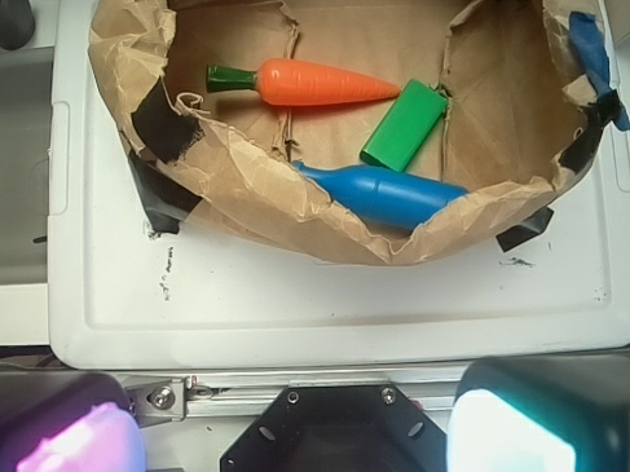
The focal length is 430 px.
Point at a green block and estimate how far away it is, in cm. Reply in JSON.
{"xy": [404, 124], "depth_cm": 27.5}
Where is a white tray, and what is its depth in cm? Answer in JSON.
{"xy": [327, 307], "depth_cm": 28.9}
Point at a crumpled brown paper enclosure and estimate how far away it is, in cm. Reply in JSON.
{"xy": [264, 197], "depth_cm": 17.1}
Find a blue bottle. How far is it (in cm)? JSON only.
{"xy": [391, 194], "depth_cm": 25.9}
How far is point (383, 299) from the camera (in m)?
0.288
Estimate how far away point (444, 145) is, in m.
0.284
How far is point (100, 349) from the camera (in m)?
0.292
